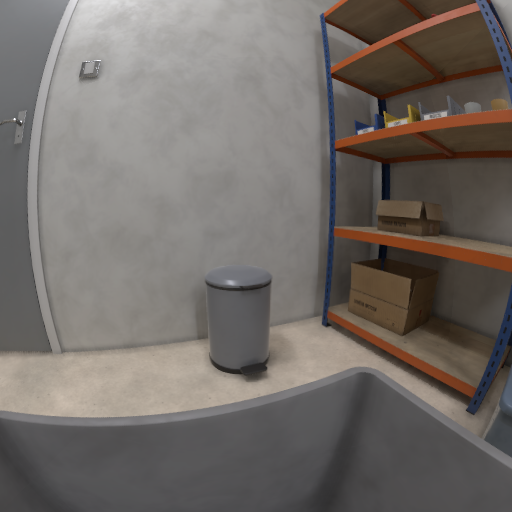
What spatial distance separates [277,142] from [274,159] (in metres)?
0.088

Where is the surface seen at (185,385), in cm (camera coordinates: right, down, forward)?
(-25.0, 46.0, 79.5)

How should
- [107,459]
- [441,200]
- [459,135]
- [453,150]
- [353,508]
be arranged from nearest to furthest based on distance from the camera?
[107,459], [353,508], [459,135], [453,150], [441,200]

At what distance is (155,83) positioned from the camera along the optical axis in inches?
33.19

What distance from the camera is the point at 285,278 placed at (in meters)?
1.268

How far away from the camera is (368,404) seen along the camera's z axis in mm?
252

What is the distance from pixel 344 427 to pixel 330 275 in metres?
0.989

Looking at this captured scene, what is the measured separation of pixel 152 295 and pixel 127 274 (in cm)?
14.1

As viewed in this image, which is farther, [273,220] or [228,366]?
[273,220]

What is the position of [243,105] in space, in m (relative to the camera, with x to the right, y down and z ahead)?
(-0.057, -0.689, 1.019)

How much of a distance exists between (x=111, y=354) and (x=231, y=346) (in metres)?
0.561

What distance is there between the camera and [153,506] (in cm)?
18.3

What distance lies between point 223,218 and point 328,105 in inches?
30.71

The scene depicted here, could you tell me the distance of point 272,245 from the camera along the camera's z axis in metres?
1.204

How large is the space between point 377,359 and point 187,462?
3.188 feet

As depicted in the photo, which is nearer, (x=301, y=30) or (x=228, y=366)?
(x=228, y=366)

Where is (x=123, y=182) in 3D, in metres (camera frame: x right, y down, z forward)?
(-0.527, -0.292, 0.883)

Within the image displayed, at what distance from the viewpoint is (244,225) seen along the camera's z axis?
1129 millimetres

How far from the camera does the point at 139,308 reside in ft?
3.264

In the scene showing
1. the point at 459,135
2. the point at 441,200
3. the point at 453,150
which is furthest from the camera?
the point at 441,200

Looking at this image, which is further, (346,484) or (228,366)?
(228,366)

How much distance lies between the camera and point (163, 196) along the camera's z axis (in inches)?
37.86

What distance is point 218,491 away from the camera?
212mm
